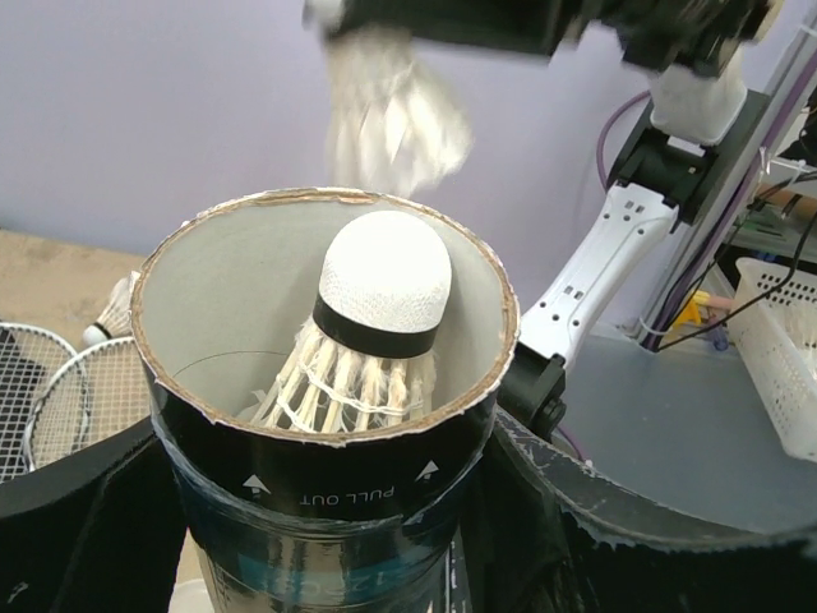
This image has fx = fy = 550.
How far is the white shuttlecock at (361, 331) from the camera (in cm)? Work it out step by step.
Actual span ≈ 2.5 cm
Edge pixels: (312, 309), (435, 364)
Span in the image = √((435 − 312)² + (364 − 309)²) = 135 px
Distance = focal length × actual span / span in the image = 550 × 2.5 / 135 = 10.2 cm
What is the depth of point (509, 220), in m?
0.751
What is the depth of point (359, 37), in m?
0.192
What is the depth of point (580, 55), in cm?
61.7
